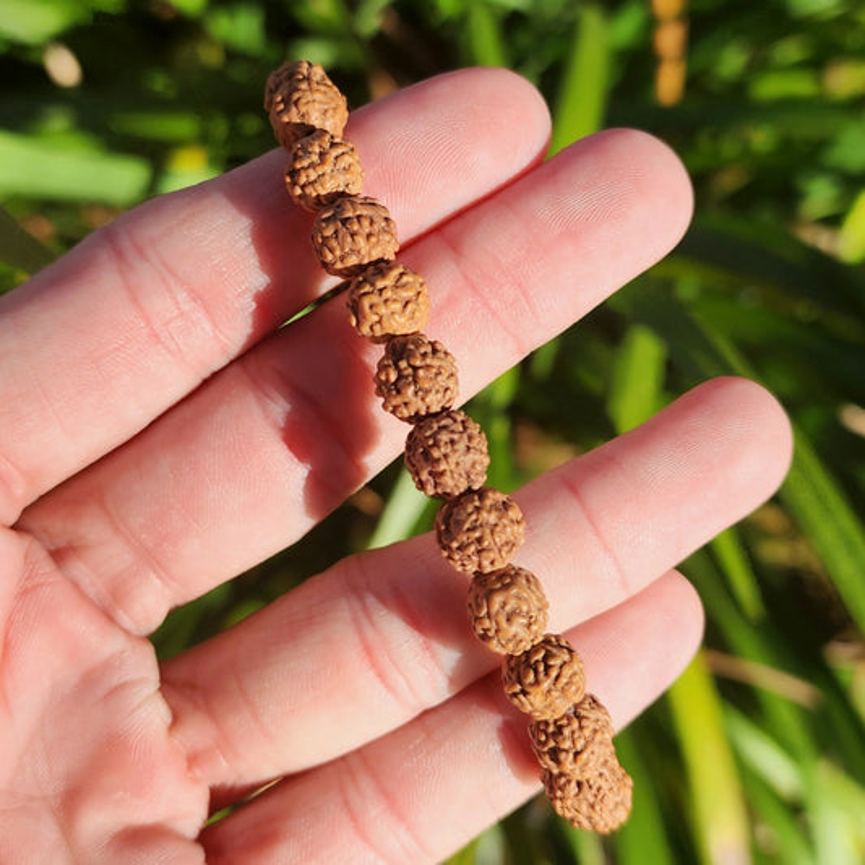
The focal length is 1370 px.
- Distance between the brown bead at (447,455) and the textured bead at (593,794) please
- 0.037 meters
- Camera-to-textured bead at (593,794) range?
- 0.138 meters
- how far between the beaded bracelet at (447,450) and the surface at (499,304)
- 0.019 meters
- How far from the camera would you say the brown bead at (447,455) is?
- 0.138 meters
